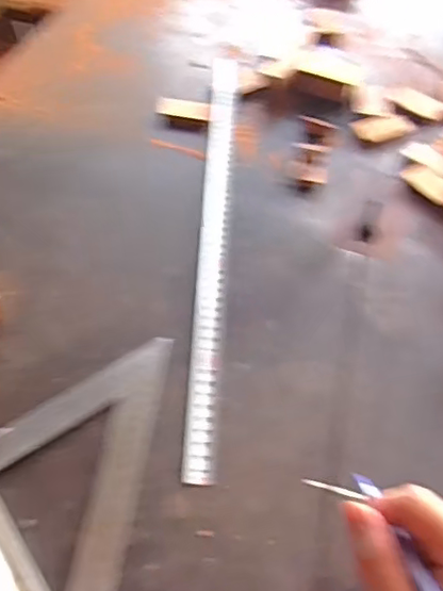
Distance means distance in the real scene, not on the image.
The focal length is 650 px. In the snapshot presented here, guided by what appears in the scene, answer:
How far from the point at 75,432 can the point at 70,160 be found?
29.6 centimetres

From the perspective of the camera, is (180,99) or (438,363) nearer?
(438,363)

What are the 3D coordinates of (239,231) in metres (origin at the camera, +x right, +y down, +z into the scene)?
(0.016, -0.059, 0.601)

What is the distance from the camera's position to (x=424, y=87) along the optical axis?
0.751 m

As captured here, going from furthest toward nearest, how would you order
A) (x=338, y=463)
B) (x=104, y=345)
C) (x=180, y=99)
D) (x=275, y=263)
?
(x=180, y=99), (x=275, y=263), (x=104, y=345), (x=338, y=463)

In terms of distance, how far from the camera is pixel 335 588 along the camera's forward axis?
426mm

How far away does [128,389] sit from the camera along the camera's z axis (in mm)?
499

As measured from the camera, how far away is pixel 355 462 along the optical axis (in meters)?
0.476

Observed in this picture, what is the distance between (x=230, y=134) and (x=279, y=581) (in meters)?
0.437

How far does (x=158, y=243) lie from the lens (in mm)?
590

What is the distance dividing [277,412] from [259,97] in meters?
0.382

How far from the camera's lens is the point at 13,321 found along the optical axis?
53.6cm

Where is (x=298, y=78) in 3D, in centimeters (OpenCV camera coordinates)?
(8.6, -24.4, 72.4)

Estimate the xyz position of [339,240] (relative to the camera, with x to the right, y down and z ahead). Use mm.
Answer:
(110, -52, 608)

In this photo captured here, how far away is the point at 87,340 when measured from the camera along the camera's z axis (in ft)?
1.729

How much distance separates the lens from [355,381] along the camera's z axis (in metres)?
0.517

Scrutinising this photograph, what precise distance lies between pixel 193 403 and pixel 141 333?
7.5 cm

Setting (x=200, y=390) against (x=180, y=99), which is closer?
(x=200, y=390)

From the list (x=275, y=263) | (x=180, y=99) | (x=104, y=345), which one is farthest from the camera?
(x=180, y=99)

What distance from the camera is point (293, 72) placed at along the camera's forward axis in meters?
0.726

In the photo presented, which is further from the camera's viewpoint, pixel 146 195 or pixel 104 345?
pixel 146 195

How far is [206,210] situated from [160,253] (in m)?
0.068

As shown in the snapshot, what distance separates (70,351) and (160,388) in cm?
8.1
